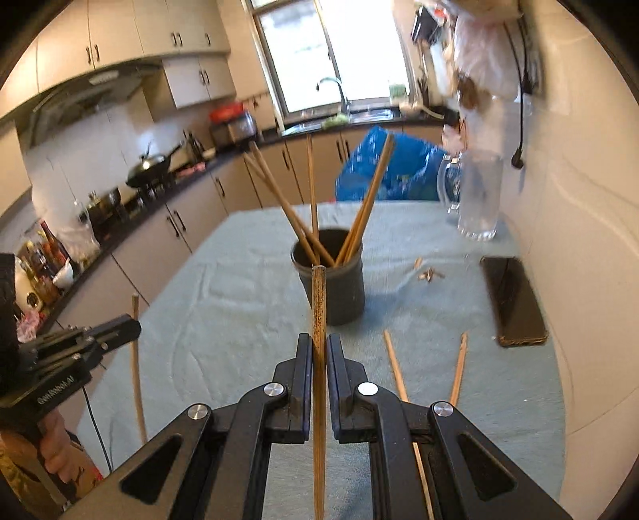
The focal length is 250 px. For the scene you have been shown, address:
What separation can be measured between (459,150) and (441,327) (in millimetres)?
1034

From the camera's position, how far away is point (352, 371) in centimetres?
9.1

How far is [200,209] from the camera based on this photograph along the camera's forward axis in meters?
1.24

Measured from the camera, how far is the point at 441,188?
38.1 cm

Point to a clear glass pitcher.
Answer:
(477, 196)

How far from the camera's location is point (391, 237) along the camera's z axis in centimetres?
41.6

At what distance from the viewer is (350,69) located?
1374 mm

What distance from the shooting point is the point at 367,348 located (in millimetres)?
271

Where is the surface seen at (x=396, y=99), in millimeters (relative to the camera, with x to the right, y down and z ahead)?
(607, -1309, 1395)

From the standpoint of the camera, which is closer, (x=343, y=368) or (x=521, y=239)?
(x=343, y=368)

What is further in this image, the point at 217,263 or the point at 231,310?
the point at 217,263

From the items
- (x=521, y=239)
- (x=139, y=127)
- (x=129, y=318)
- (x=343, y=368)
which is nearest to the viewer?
(x=343, y=368)

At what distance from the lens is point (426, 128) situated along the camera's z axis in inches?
41.49

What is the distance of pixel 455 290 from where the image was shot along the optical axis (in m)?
0.30

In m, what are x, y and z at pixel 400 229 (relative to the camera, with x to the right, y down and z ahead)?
(0.158, -0.087, 0.430)

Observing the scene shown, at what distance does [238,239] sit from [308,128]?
1.21m

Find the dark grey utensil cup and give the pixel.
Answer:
(332,280)

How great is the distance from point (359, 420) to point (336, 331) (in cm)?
23.3

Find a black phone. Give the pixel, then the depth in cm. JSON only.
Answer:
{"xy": [515, 300], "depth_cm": 24.4}

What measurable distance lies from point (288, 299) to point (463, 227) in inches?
13.05
